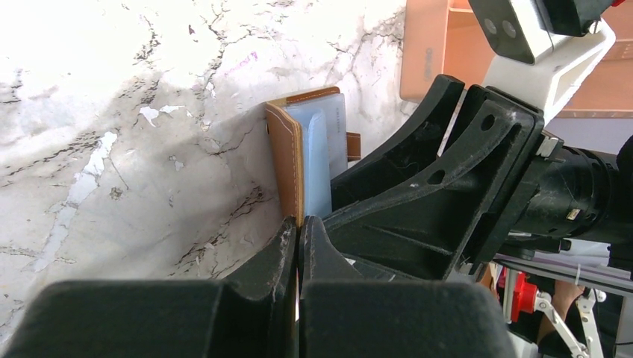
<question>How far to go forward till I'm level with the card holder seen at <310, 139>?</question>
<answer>Close to 0.042 meters.</answer>
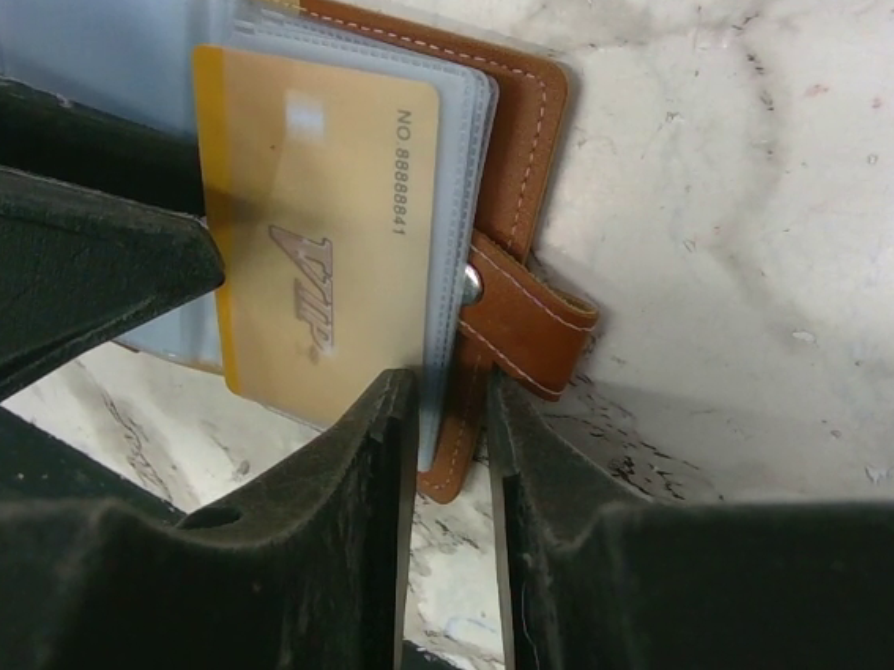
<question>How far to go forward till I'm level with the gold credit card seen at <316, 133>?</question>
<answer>Close to 0.029 meters.</answer>
